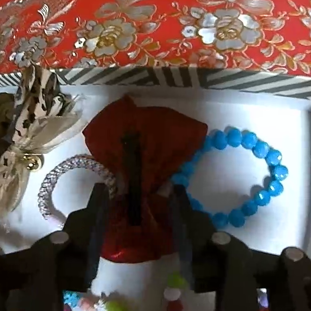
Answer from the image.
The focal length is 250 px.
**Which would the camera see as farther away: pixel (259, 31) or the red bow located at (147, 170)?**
pixel (259, 31)

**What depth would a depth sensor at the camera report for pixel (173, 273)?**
13.6 cm

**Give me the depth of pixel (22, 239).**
17.2 cm

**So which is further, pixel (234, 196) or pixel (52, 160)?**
pixel (52, 160)

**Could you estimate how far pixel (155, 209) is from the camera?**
13.5 cm

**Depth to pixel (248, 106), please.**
14.8 cm

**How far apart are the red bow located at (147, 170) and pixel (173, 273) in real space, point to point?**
6.5 cm

